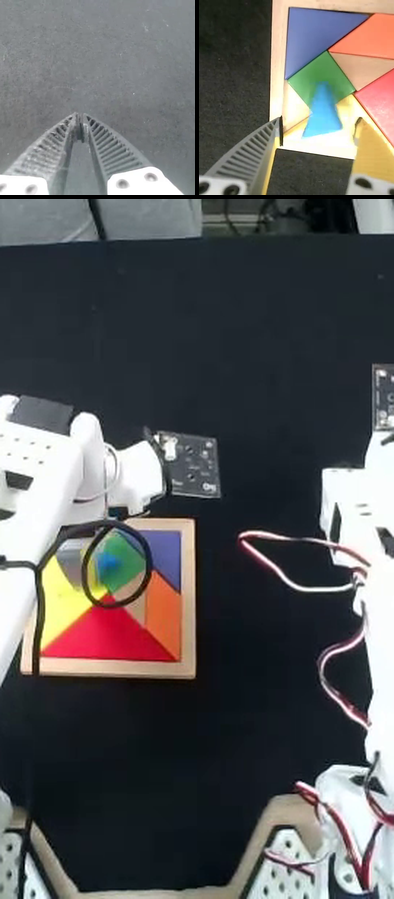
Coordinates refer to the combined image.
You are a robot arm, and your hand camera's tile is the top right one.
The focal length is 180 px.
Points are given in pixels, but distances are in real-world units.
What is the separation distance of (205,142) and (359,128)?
14.0 cm

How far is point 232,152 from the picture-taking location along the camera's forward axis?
0.300 feet

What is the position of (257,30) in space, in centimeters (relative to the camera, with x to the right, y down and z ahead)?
(-2.7, -4.7, 12.8)

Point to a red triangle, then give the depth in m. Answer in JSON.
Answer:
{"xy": [393, 102], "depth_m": 0.132}

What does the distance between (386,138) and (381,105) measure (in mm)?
29

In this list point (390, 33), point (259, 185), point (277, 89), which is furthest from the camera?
point (277, 89)

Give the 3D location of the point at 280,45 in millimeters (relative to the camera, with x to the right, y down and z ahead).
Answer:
(-11, -36, 127)

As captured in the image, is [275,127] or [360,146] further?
[275,127]

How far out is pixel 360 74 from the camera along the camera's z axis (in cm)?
12.6

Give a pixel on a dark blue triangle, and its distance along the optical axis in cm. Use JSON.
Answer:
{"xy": [308, 36], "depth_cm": 11.9}

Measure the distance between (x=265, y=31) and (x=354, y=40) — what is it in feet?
0.197

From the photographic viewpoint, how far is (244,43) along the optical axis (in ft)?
0.435

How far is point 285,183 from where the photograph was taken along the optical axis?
7.29 inches

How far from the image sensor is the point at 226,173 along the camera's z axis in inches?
3.13

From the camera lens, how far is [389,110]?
13.5cm

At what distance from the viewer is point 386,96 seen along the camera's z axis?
0.131 m

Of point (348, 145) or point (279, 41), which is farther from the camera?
point (348, 145)

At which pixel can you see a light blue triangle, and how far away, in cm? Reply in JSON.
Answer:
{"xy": [322, 111], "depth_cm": 11.6}

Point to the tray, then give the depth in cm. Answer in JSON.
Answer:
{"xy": [278, 49], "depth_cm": 12.8}

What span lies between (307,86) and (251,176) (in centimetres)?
7.2

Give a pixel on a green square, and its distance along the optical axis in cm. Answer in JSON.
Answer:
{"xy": [322, 74], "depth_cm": 12.7}

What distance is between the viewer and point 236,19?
0.415 ft
